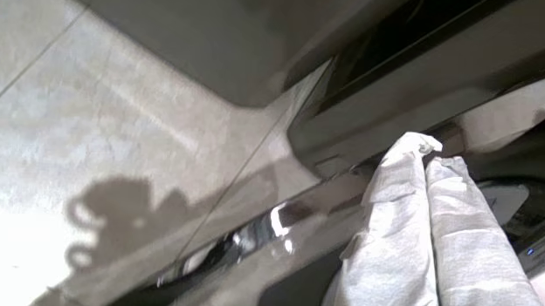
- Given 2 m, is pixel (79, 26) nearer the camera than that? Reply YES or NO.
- YES.
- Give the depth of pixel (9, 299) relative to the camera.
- 83.6 cm.
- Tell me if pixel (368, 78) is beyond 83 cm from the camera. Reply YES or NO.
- NO.
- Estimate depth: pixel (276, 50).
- 72.5 cm.
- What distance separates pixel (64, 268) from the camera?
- 86.5 cm.
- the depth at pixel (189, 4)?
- 69.8 cm.
